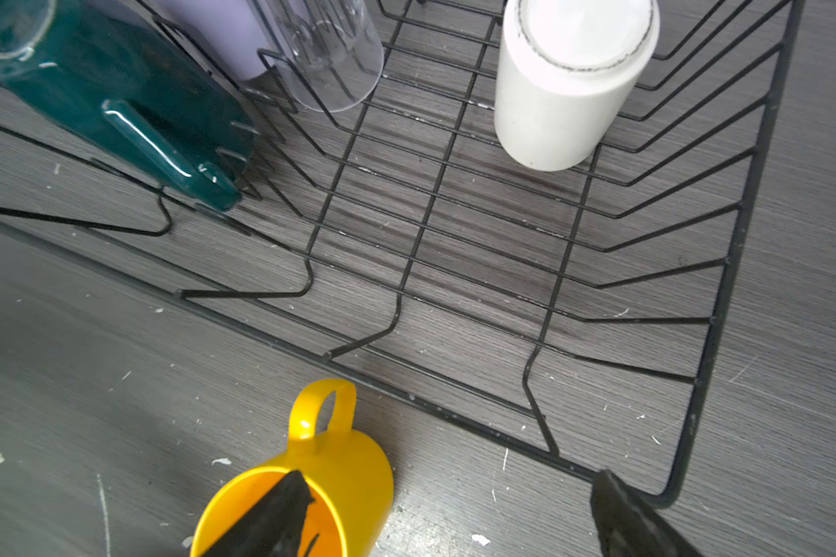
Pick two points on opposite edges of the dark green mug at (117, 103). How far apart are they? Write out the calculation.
Actual size ~ 7.2 cm
Edges: (95, 143), (157, 33)
Size in the image = sqrt((157 - 95)**2 + (143 - 33)**2) = 126 px
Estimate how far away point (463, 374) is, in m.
0.257
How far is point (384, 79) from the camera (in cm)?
29.4
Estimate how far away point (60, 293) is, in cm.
29.8
